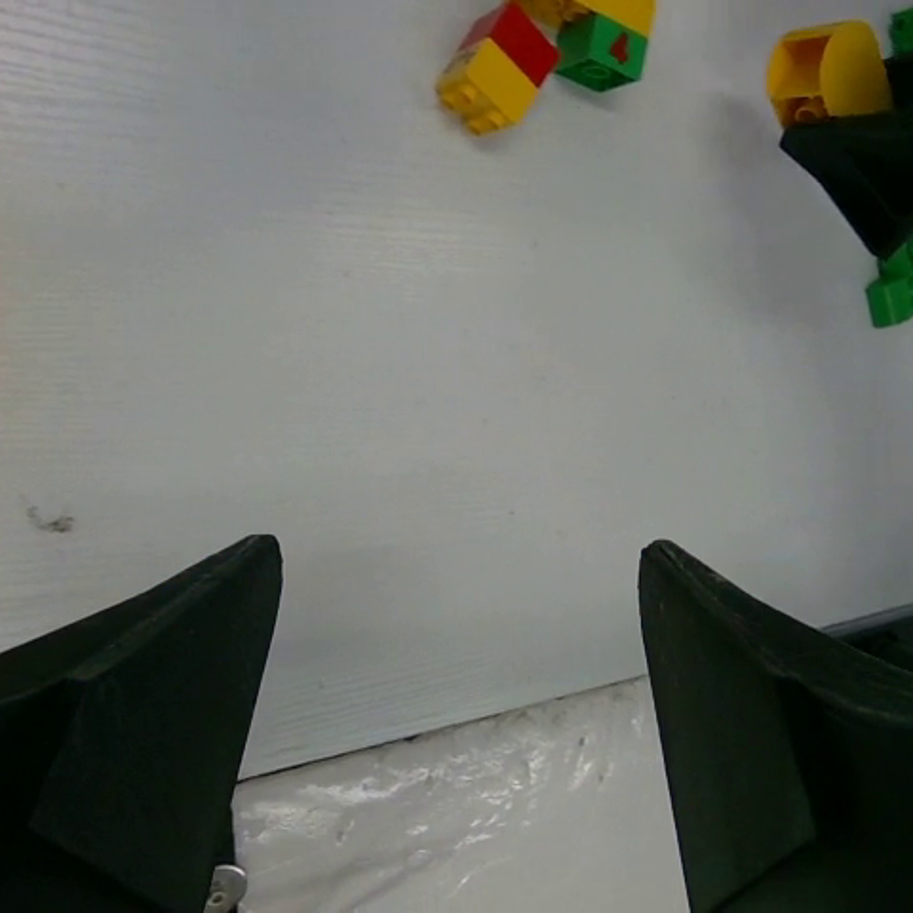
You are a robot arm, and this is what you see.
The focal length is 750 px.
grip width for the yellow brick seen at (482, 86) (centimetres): 3.9
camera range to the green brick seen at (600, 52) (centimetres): 33.0
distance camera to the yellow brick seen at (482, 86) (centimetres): 30.8
